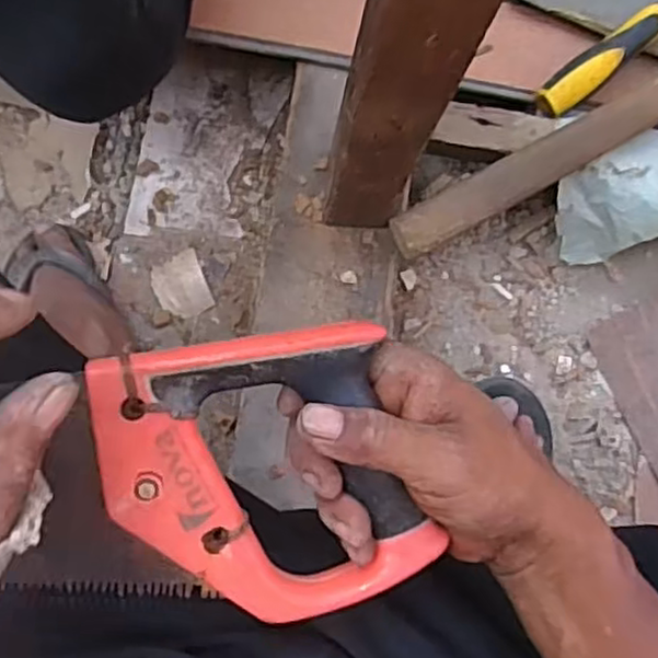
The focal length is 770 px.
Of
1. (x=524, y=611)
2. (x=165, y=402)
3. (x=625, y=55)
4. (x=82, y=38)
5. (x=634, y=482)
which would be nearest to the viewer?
(x=165, y=402)

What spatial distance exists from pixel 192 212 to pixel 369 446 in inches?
17.78

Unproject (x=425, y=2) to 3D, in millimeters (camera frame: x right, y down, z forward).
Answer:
(43, -148, 347)

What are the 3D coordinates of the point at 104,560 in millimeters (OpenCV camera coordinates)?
(-100, 102, 339)

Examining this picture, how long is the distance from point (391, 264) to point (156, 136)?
27.2 cm

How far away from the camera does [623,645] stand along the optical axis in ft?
1.131

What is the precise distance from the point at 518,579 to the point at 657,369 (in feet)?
1.413

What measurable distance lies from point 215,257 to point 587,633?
468mm

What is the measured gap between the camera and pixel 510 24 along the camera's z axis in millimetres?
680

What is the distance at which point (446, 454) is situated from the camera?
1.054ft

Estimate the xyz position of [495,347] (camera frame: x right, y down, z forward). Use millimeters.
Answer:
(155, 16, 735)

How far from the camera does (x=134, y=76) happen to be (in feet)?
1.807

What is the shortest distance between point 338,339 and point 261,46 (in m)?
0.434

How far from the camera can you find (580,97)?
0.645m

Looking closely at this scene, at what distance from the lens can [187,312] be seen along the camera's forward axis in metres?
0.700

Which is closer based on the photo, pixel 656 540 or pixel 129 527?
pixel 129 527

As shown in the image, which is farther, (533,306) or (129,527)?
(533,306)

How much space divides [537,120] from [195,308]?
13.34 inches

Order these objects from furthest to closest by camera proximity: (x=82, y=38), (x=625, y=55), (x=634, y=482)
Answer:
(x=634, y=482)
(x=625, y=55)
(x=82, y=38)

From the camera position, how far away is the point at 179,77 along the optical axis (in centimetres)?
74.4

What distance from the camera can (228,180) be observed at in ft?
2.399

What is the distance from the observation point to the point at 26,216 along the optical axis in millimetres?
751

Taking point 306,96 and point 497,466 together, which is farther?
point 306,96
